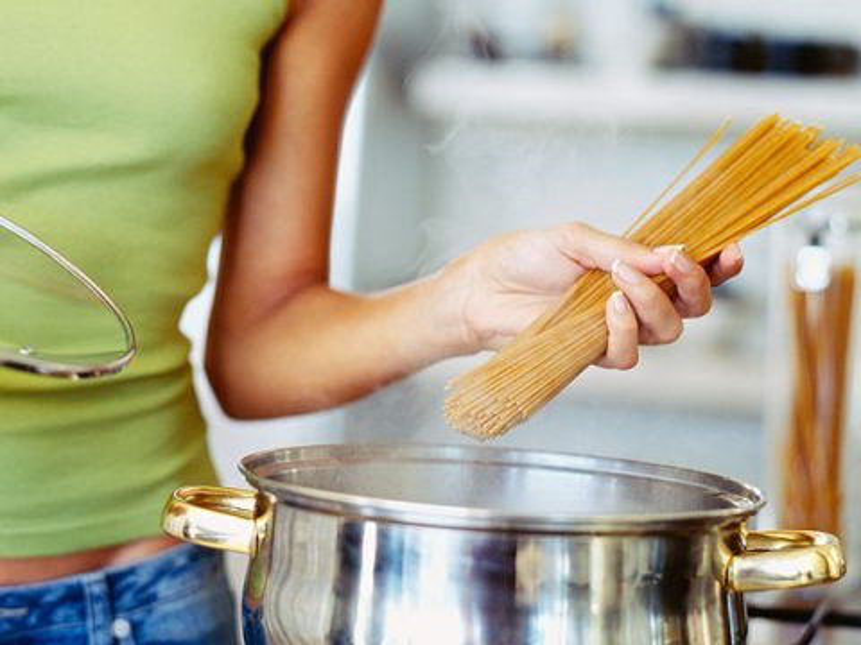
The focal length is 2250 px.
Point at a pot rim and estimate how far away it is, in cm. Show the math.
Position in the image: (497, 518)
Edges: (239, 468), (763, 504)
Size in pixels = √((763 - 239)² + (504 - 468)²) = 525 px
True size ≈ 23.4 cm
Distance from the camera = focal length × true size / size in pixels = 2250 × 23.4 / 525 = 100.3 cm
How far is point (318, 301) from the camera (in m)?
1.454
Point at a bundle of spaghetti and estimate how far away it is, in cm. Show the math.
Position in the image: (817, 402)
Edges: (806, 527), (838, 266)
Size in pixels = √((838 - 806)² + (527 - 266)²) = 263 px
True size ≈ 19.5 cm
Distance from the camera = focal length × true size / size in pixels = 2250 × 19.5 / 263 = 166.8 cm
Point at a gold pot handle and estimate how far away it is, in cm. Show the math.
Position in the image: (786, 561)
Edges: (727, 568), (842, 554)
Size in pixels = √((842 - 727)² + (568 - 554)²) = 116 px
True size ≈ 5.3 cm
Distance from the camera = focal length × true size / size in pixels = 2250 × 5.3 / 116 = 102.8 cm
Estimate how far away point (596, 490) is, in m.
1.134
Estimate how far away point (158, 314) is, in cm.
136.7
